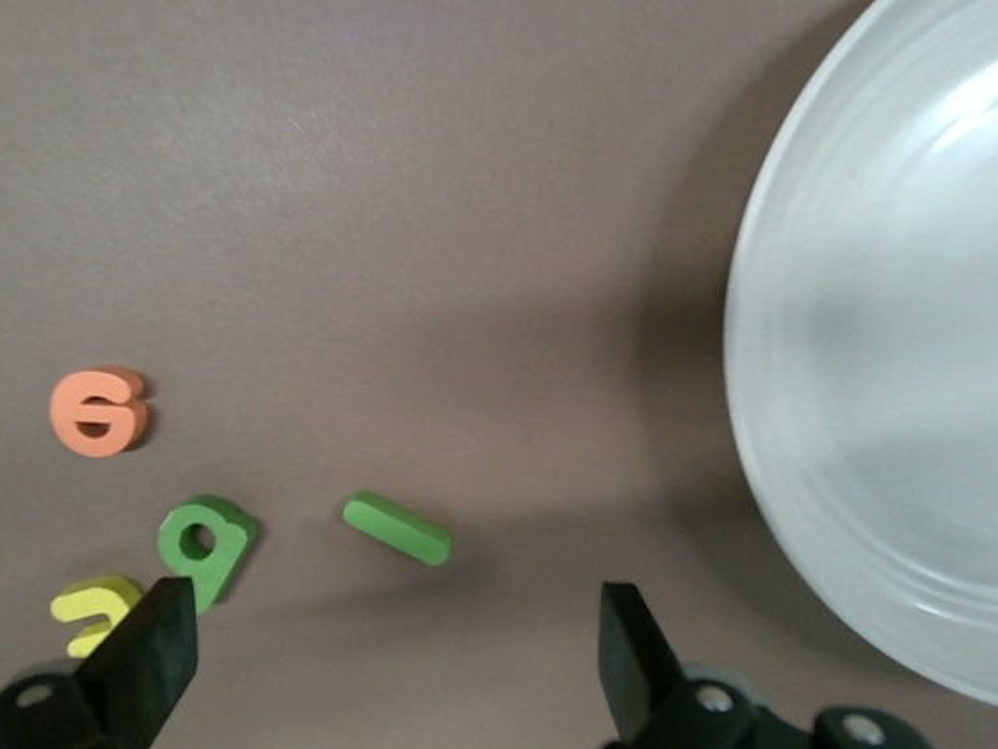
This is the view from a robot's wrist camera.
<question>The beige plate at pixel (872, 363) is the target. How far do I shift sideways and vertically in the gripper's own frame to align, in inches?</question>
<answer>Move 4.8 inches right and 2.1 inches up.</answer>
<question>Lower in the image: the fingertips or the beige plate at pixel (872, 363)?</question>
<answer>In the image, the fingertips appear lower than the beige plate at pixel (872, 363).</answer>
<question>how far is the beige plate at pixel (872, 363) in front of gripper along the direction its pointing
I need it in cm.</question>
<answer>2.2 centimetres.</answer>
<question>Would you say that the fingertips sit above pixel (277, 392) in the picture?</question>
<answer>No.</answer>
